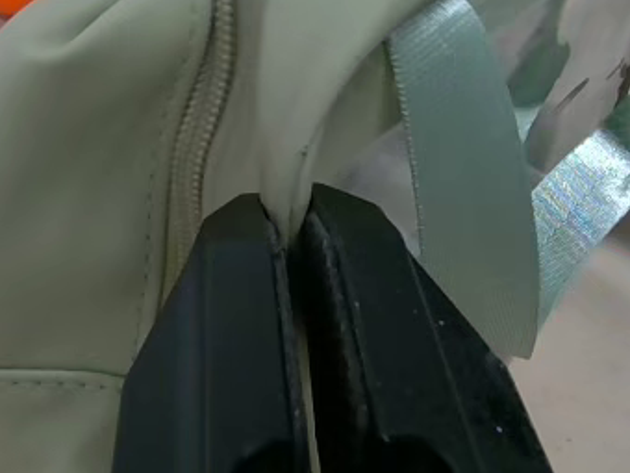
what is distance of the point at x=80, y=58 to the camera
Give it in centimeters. 10.7 cm
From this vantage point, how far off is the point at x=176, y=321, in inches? 2.7 in
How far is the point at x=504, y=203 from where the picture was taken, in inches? 4.7 in
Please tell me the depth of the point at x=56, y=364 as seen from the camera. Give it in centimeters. 13.3 cm
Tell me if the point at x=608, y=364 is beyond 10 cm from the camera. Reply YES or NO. YES
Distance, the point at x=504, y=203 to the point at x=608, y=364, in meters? 0.159 m
